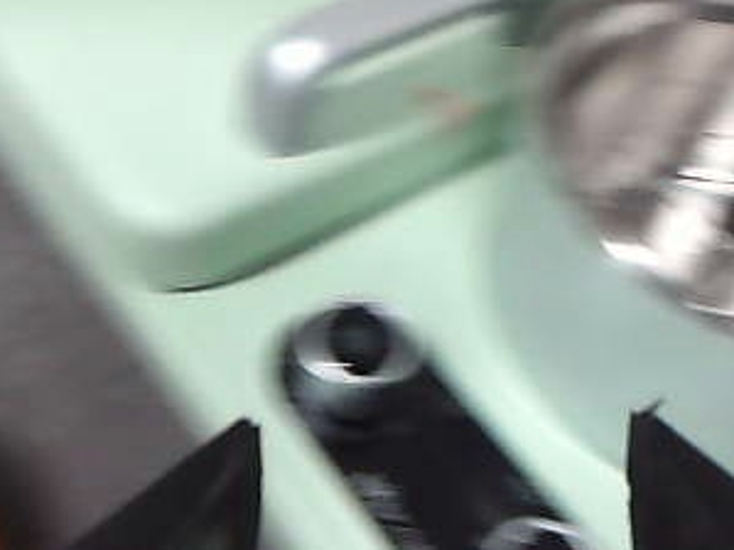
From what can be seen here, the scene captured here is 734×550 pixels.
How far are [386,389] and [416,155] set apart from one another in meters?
0.091

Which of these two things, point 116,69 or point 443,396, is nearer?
point 443,396

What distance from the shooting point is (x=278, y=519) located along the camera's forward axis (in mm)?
328

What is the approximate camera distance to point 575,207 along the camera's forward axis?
29.7 cm

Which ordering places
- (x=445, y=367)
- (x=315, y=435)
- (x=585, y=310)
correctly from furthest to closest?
(x=445, y=367) → (x=315, y=435) → (x=585, y=310)

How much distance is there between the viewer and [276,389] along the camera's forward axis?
0.343m

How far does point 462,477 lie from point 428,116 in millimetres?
125

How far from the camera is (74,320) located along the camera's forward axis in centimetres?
41.8

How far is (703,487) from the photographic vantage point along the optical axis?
0.101 m

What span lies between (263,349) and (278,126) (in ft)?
0.231

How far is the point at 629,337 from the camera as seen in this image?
30.2 cm

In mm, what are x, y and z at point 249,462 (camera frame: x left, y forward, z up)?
(12, 117, -19)

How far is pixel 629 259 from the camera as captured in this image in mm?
287

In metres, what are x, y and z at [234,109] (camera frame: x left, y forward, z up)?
(0.044, 0.368, 0.055)

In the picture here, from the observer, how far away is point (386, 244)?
0.384 meters

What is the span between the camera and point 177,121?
36.3 centimetres

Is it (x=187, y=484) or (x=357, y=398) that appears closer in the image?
(x=187, y=484)

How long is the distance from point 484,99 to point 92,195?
0.457ft

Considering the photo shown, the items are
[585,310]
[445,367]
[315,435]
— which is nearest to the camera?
[585,310]

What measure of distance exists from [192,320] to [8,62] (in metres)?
0.108

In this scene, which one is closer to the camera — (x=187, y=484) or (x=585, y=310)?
(x=187, y=484)

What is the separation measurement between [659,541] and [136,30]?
12.53 inches

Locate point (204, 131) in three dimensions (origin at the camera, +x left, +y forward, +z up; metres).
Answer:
(0.053, 0.361, 0.047)
